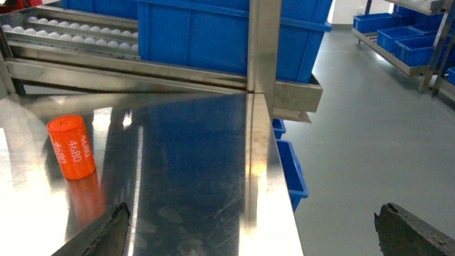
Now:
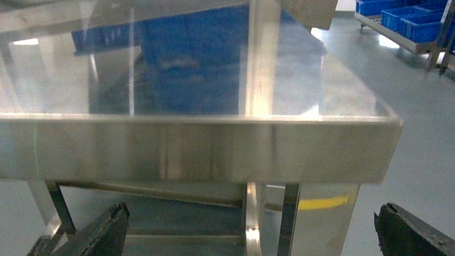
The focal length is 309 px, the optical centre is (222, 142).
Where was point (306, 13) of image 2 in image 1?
[296, 100]
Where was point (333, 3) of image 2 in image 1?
[319, 93]
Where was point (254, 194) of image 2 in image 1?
hidden
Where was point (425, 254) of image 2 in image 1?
on the gripper
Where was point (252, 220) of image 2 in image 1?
out of view
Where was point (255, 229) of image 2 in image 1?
out of view
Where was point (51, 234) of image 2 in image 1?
out of view
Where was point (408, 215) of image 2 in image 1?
on the gripper
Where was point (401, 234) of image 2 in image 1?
on the gripper
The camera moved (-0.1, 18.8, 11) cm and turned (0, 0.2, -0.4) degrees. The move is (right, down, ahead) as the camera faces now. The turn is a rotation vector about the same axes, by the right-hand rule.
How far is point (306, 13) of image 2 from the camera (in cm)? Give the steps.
Same point in image 1: (296, 100)
Lens distortion: small
Without the rotation = (296, 100) rotated by (0, -0.2, 0.4) degrees = (295, 101)
Disparity in y = 101 − 13 = 88 px
Pixels from centre = 101 − 142 = -41 px
Depth = (focal length × move down − pixels from centre × move ahead) ÷ disparity = (309 × 18.8 − (-41) × 11) ÷ 88 = (5809.2 − (-451)) ÷ 88 = 6260.2 ÷ 88 = 71.1 cm
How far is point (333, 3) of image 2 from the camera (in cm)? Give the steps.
Same point in image 1: (319, 93)
Lens distortion: small
Without the rotation = (319, 93) rotated by (0, -0.2, 0.4) degrees = (318, 94)
Disparity in y = 94 − 3 = 91 px
Pixels from centre = 94 − 142 = -48 px
Depth = (focal length × move down − pixels from centre × move ahead) ÷ disparity = (309 × 18.8 − (-48) × 11) ÷ 91 = (5809.2 − (-528)) ÷ 91 = 6337.2 ÷ 91 = 69.6 cm
